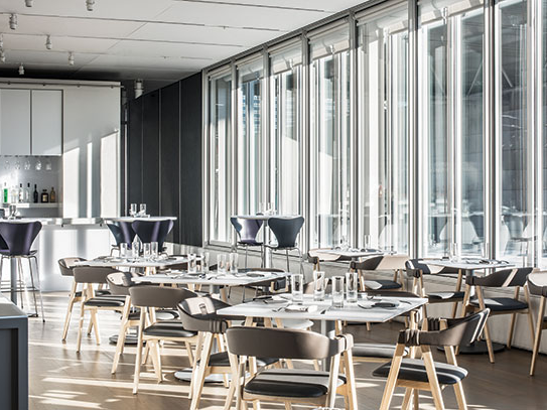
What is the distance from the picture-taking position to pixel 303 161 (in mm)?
11164

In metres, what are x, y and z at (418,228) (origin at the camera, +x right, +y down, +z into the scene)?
(1.61, 0.26, 8.70)

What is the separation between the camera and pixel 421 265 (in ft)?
24.6

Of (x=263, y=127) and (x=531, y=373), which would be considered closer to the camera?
(x=531, y=373)

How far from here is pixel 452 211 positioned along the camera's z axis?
8.28 m

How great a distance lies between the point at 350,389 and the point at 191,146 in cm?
1097

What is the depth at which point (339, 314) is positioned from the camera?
405 cm

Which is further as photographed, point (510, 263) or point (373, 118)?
point (373, 118)

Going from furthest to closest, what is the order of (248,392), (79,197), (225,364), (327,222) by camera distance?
(79,197)
(327,222)
(225,364)
(248,392)

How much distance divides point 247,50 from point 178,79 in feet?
9.42

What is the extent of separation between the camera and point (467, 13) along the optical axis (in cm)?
808

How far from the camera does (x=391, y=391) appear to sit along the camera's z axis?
3.88 metres

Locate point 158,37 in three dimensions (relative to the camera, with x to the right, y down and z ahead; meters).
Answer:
(-1.63, -2.38, 11.16)

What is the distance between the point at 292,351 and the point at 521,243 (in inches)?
177

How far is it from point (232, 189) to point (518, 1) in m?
6.91

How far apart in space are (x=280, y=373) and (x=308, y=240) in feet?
23.5

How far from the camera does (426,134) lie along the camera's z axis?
8681 millimetres

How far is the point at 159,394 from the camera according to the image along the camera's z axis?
18.1 feet

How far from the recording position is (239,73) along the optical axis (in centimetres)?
1321

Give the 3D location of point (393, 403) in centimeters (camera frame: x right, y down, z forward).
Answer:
(80, 133, 525)

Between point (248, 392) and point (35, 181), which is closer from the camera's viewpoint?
point (248, 392)

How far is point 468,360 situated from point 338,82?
4.77 metres

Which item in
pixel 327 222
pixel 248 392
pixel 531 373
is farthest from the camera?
pixel 327 222
